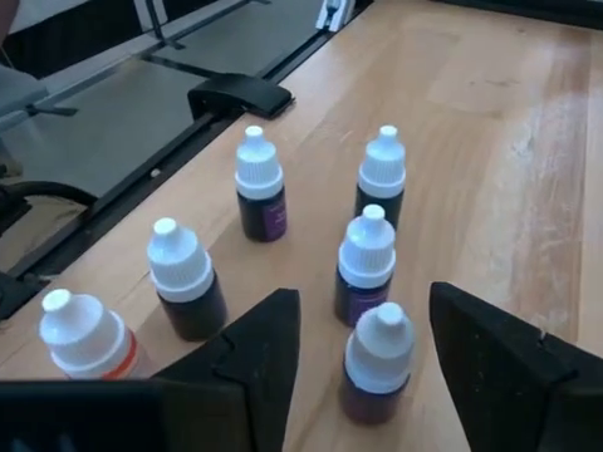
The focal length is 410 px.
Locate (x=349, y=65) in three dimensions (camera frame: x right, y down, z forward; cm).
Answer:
(3.3, -10.9, 27.7)

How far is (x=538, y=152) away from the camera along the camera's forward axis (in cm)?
20.8

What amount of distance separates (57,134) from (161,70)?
578mm

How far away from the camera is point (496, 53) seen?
11.36 inches

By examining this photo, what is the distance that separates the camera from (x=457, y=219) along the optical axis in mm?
176

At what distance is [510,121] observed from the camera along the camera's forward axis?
22.9 cm

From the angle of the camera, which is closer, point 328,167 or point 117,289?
point 117,289

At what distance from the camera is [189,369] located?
0.063 m

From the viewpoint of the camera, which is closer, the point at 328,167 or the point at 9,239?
the point at 9,239

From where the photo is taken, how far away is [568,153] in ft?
0.680

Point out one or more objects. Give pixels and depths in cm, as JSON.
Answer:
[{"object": "small white-capped bottle", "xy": [377, 362], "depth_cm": 9.4}]

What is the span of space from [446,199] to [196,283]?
0.121 meters

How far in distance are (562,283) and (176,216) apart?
0.161 m

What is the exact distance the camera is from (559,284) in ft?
0.496

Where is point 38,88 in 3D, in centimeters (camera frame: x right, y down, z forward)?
(-33.7, -17.7, 54.2)

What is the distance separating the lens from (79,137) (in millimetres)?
1544

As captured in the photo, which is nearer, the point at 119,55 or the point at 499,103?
the point at 499,103

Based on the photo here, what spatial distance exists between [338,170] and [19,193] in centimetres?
13.2
